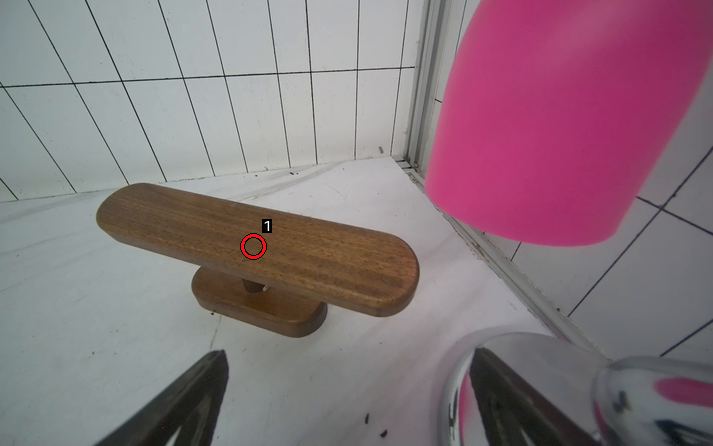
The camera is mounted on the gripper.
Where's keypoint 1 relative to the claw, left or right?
Left
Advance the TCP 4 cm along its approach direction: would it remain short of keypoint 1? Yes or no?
Yes
